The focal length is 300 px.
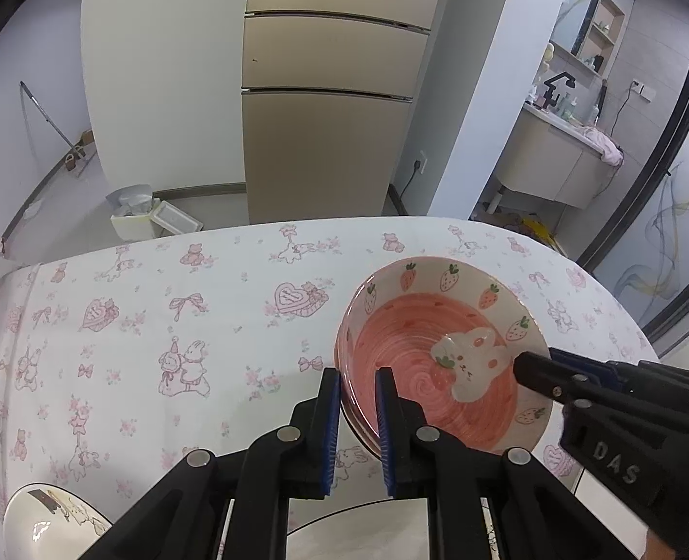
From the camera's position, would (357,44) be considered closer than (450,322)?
No

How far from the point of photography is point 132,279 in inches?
9.22

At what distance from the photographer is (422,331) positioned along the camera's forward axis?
0.183 m

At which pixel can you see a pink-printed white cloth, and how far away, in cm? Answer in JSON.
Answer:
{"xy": [164, 321], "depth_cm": 21.3}

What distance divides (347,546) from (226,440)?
0.335 feet

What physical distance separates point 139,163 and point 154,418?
62.51 inches

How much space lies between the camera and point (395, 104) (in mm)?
786

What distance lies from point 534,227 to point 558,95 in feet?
3.179

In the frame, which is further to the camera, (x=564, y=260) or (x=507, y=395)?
(x=564, y=260)

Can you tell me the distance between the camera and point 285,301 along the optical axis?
24.4 centimetres

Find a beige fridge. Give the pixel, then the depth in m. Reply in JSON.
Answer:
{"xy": [328, 93], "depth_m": 0.745}

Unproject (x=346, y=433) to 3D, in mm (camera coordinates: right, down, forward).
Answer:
(1, 101, 180)

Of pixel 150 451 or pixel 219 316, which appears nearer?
pixel 150 451

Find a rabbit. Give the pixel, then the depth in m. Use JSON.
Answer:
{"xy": [445, 355], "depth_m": 0.181}

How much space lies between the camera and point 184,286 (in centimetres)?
23.8

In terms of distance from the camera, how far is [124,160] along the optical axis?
116.8 centimetres

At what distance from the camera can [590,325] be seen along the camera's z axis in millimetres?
278

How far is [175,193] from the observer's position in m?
1.406

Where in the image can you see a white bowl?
(52, 525)

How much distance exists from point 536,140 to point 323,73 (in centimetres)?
90.9

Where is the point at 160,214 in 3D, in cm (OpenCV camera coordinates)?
(-84.3, -31.2, 115.5)
